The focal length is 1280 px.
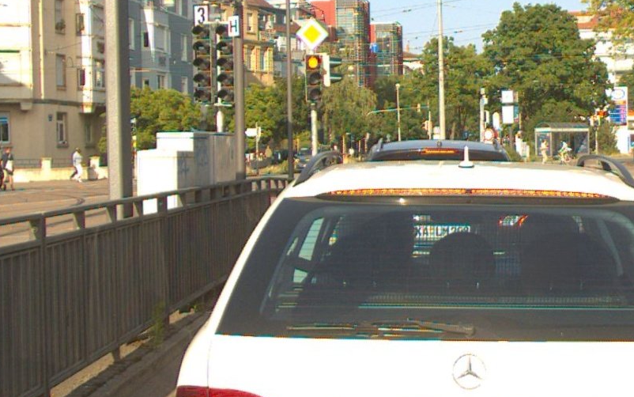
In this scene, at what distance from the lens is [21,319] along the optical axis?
6250 mm

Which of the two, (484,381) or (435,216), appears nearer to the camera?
(484,381)

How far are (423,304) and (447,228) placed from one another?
0.37 meters

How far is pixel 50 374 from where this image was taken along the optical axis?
6.50 metres

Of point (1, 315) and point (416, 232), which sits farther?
point (1, 315)

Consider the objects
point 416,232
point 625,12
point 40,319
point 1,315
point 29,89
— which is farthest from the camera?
point 29,89

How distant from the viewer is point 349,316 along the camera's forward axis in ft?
11.2

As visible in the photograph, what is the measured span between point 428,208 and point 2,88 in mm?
75195

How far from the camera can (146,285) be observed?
8.72 m

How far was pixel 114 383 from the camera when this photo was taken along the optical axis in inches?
297

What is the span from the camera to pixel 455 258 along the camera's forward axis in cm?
339

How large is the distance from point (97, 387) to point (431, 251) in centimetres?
420

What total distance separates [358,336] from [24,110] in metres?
75.8

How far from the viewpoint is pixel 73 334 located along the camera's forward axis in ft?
23.2

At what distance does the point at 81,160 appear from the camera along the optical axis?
72.3m

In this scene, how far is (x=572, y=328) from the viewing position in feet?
10.8

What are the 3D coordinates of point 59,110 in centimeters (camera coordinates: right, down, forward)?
(-1557, -515, 8032)

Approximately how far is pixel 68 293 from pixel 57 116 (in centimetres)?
7442

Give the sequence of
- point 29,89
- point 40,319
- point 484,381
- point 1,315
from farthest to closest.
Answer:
point 29,89 > point 40,319 > point 1,315 > point 484,381

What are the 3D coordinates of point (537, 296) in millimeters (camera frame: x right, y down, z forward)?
(583, 250, 3350)

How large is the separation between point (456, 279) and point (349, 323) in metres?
0.31

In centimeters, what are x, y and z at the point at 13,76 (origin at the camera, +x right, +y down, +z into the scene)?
(-1753, -683, 7672)

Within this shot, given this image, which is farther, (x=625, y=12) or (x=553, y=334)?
(x=625, y=12)
